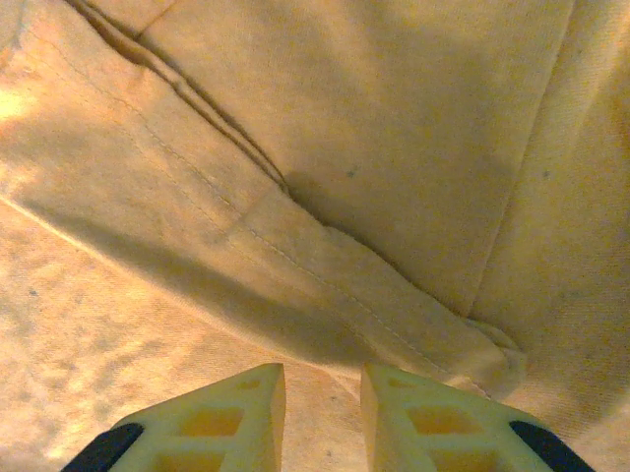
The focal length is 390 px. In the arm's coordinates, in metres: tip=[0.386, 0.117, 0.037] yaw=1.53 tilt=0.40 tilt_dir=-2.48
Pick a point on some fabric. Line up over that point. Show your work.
Fabric: pixel (322, 187)
Going straight down, the gripper lands at: (340, 348)
Error right in the image ≈ -0.006 m
Error up in the image ≈ 0.047 m
Image right, in the arm's axes = (cos(yaw), sin(yaw)) = (cos(1.53), sin(1.53)) = (0.041, 0.999)
Image up, in the arm's axes = (-sin(yaw), cos(yaw)) = (-0.999, 0.041)
Move = error right · image right + error up · image up = -0.006 · (0.041, 0.999) + 0.047 · (-0.999, 0.041) = (-0.047, -0.004) m
Goal = tip + move = (0.386, 0.117) + (-0.047, -0.004) = (0.339, 0.113) m
Length of the move = √((-0.047)² + (-0.004)²) = 0.047 m
Lined up before moving (within 0.02 m)? 0.047 ≥ 0.02, so no
